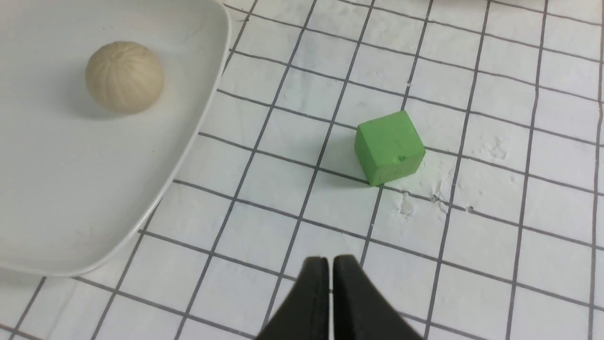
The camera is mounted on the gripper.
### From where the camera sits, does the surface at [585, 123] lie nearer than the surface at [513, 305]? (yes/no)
no

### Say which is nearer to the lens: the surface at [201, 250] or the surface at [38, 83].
the surface at [201, 250]

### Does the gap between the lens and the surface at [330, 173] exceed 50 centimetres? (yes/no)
no

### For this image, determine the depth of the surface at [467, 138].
approx. 32.4 centimetres

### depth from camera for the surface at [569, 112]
approx. 33.1 centimetres

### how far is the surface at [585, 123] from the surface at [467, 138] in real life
approx. 9.2 centimetres

